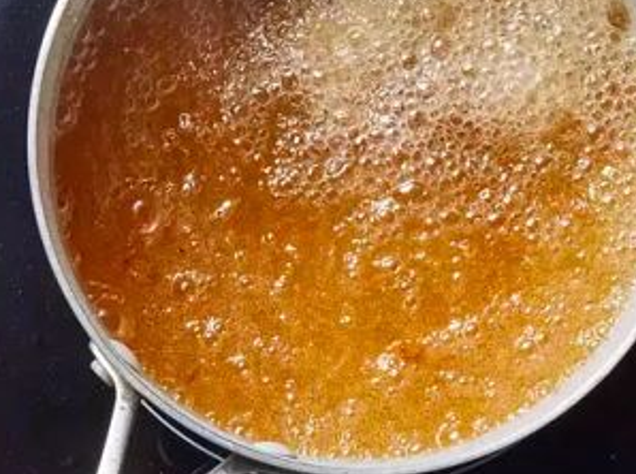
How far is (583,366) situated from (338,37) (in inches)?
7.3

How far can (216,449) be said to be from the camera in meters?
0.72

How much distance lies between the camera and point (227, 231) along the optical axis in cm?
72

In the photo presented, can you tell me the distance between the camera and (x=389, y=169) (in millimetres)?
725

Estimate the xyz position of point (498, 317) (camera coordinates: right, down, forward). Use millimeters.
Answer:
(81, 36, 713)

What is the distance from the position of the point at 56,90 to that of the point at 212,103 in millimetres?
69

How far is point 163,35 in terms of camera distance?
0.73m

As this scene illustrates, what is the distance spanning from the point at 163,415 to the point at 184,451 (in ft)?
0.28

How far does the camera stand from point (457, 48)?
0.73 metres

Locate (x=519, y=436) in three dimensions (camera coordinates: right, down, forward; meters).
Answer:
(0.08, 0.08, 0.67)

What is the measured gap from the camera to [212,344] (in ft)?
2.33

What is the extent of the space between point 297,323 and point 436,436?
3.1 inches

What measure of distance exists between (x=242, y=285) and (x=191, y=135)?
72 millimetres

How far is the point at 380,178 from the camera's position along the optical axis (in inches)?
28.5

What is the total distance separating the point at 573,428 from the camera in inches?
30.9

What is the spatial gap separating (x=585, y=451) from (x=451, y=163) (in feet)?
0.55

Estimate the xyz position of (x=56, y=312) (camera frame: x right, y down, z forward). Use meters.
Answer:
(-0.13, 0.04, 0.80)

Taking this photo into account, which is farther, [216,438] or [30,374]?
[30,374]

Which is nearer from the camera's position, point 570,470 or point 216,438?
point 216,438

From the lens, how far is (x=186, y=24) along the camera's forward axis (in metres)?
0.73

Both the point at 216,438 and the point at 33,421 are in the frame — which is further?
the point at 33,421
